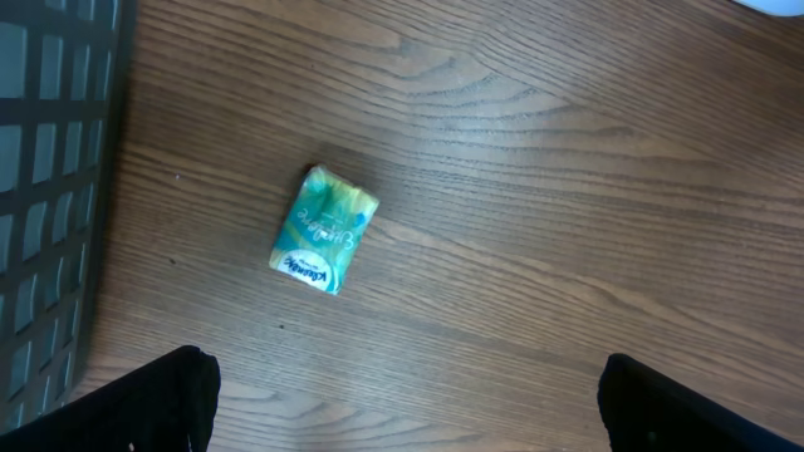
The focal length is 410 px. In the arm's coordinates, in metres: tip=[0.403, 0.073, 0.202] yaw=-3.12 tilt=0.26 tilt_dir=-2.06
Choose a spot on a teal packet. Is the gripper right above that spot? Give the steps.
Teal packet: at (333, 209)
Where the gripper would land: (368, 216)
Error right in the picture ≈ -0.022 m
Error up in the picture ≈ 0.005 m
Picture right, in the arm's axes = (cos(yaw), sin(yaw)) = (cos(-3.12), sin(-3.12)) = (-1.000, -0.022)
Picture up, in the arm's axes = (-sin(yaw), cos(yaw)) = (0.022, -1.000)
Move = error right × picture right + error up × picture up = -0.022 × (-1.000, -0.022) + 0.005 × (0.022, -1.000) = (0.022, -0.005) m
Goal = tip + move = (0.403, 0.073) + (0.022, -0.005) = (0.425, 0.068) m
Length of the move = √(0.022² + (-0.005)²) = 0.023 m
Lined up (within 0.02 m)? 0.023 ≥ 0.02, so no
